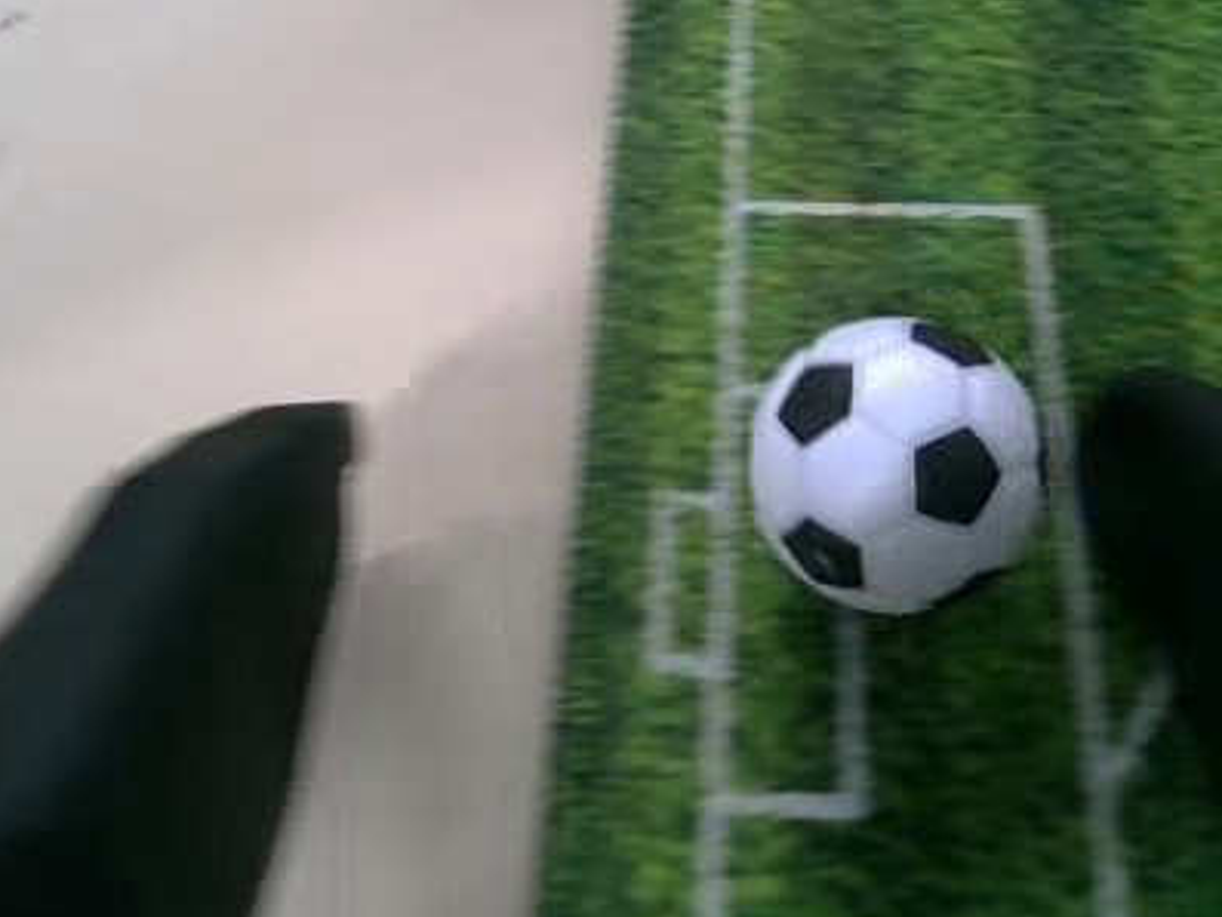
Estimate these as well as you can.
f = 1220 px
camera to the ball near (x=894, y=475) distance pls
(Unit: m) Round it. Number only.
0.08
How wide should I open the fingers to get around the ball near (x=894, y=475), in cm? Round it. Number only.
2
